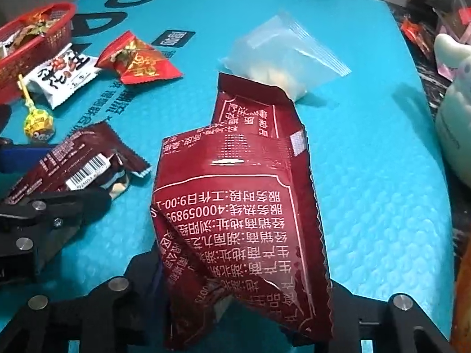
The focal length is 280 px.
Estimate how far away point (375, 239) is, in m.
0.120
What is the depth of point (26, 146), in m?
0.144
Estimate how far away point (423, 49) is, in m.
0.247
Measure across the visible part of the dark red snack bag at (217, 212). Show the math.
True size ≈ 5.2 cm
Endpoints: (152, 220), (317, 202)
Size in the image = √((317 - 152)² + (220 - 202)²) = 166 px
